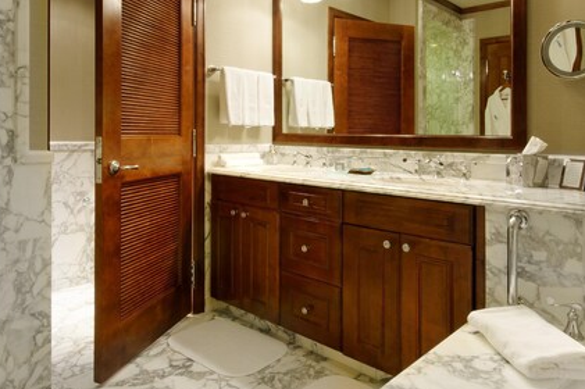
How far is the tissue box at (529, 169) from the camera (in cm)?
173.6
